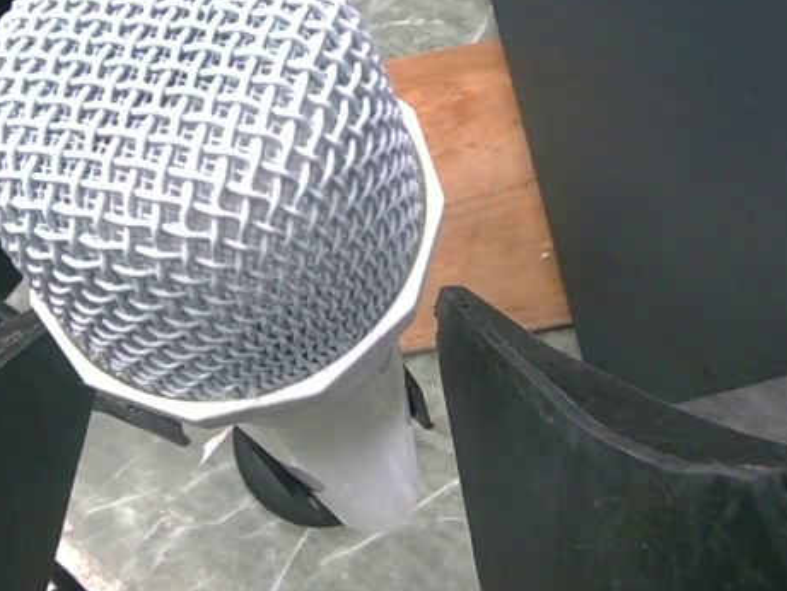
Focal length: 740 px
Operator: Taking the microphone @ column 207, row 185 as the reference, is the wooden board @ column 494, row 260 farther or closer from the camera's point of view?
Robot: farther
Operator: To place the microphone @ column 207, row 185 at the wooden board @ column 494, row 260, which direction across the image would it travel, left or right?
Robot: right
